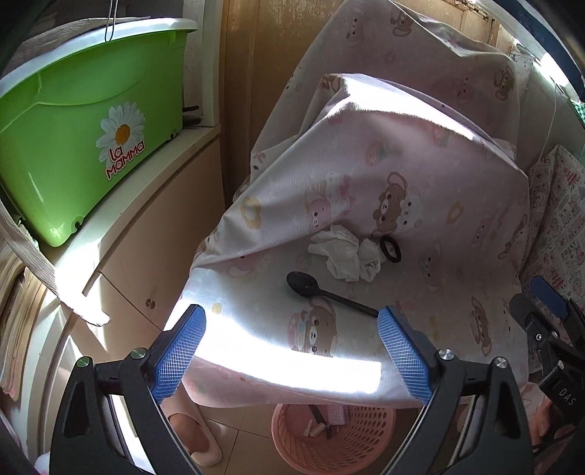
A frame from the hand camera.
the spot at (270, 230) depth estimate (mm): 247
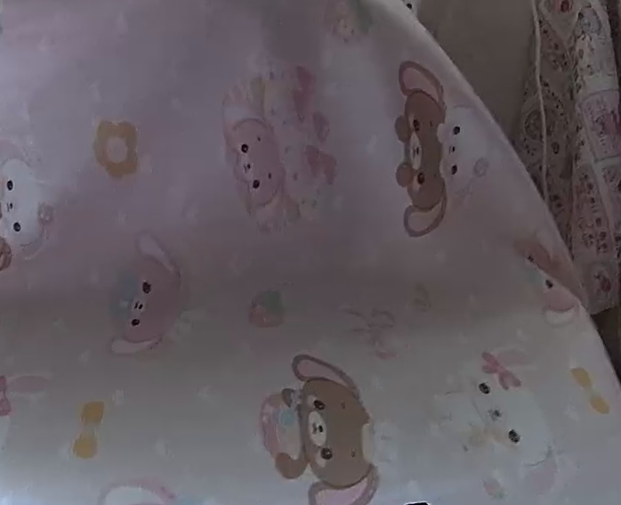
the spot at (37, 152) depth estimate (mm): 287
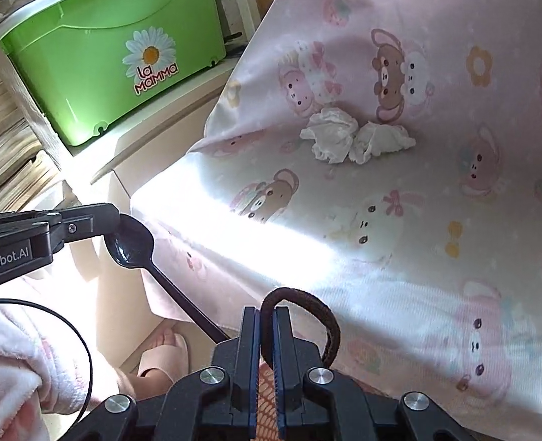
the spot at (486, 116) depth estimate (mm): 222
